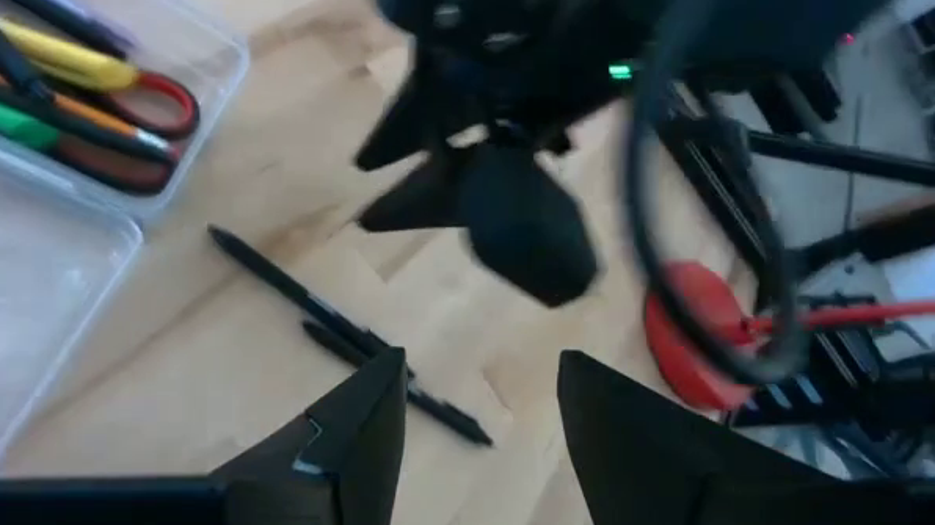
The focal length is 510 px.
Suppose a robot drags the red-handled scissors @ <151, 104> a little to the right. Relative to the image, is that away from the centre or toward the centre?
Toward the centre.
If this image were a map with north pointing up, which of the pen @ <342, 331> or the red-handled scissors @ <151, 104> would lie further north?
The red-handled scissors.
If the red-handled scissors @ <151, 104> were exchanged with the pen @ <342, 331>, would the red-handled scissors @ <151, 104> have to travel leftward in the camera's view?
No.
